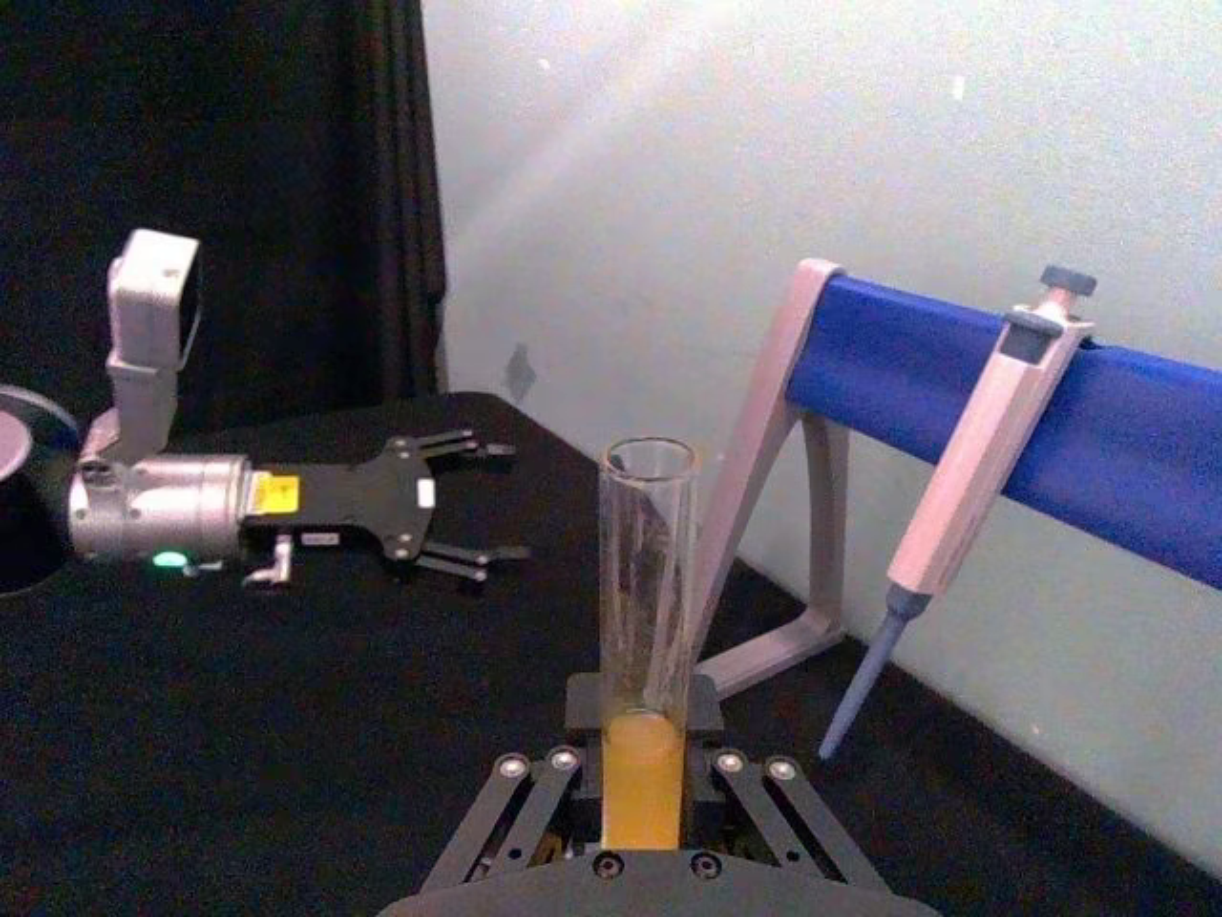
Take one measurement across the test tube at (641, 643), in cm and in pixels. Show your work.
Real span ≈ 1.6 cm
Opposite edges: (600, 643), (690, 643)
Span in pixels = 690 - 600 = 90 px
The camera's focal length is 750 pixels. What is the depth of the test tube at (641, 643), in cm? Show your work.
Distance from the camera = focal length * real span / span in pixels = 750 * 1.6 / 90 = 13.3 cm
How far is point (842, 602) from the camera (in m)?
0.53
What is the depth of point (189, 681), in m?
0.47
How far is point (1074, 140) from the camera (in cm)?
37.3
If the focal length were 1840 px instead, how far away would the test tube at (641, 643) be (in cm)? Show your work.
Distance from the camera = focal length * real span / span in pixels = 1840 * 1.6 / 90 = 32.7 cm
